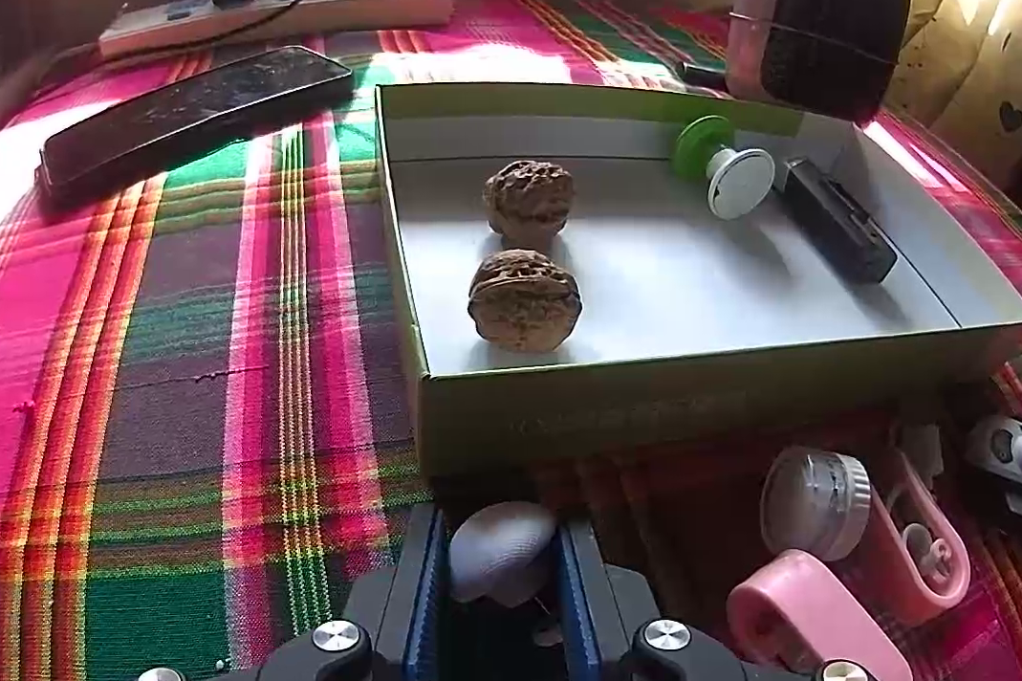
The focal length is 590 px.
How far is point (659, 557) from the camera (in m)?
0.130
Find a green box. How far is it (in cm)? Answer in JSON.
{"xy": [688, 409], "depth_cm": 13.5}
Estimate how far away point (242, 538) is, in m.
0.123
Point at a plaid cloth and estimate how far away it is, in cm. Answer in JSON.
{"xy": [143, 414], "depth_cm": 14.0}
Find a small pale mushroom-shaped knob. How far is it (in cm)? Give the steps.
Location: (502, 550)
Edges: (495, 600), (505, 502)
Apparent size = sqrt((505 - 495)^2 + (600 - 502)^2) = 99 px
Physical size ≈ 1.9 cm
Depth = focal length * physical size / apparent size = 590 * 1.9 / 99 = 11.3 cm
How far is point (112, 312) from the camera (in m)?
0.163
